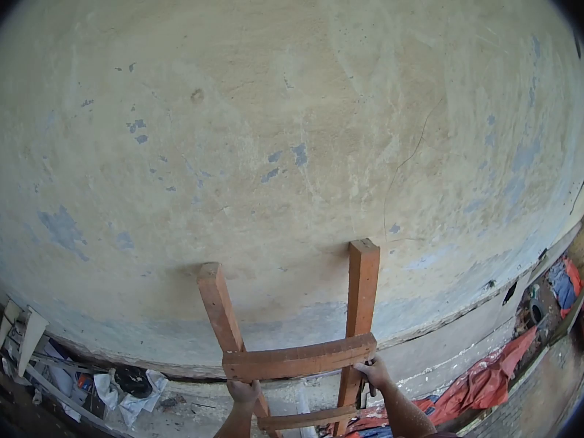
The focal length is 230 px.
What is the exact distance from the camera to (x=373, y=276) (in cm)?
39.2

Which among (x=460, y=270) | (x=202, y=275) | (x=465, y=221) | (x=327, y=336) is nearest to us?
(x=202, y=275)

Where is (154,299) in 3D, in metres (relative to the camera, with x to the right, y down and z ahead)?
(-0.374, 0.220, 0.500)

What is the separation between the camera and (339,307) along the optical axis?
2.115ft

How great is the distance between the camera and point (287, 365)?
0.38 m

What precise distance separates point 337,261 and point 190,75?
0.43 metres

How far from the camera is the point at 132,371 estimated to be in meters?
1.17

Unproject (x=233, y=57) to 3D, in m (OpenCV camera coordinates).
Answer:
(-0.065, -0.182, 0.199)

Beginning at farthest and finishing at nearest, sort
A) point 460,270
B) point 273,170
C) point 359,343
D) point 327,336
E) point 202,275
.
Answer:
point 327,336, point 460,270, point 359,343, point 202,275, point 273,170

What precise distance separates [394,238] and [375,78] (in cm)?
32.2

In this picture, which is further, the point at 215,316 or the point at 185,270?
the point at 185,270

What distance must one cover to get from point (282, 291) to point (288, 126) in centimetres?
38.5

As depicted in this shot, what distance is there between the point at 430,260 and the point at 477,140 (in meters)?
0.36

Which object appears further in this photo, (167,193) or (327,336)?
(327,336)

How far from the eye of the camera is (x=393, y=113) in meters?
0.27

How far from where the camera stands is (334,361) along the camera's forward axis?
1.306 ft

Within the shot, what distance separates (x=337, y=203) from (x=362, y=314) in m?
0.24

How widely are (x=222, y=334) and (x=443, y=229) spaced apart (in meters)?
0.55

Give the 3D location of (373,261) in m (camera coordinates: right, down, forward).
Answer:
(0.148, 0.077, 0.381)

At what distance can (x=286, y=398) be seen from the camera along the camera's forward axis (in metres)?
1.19

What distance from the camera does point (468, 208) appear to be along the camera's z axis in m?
0.43

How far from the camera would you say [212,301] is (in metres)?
0.36

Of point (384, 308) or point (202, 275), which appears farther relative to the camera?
point (384, 308)
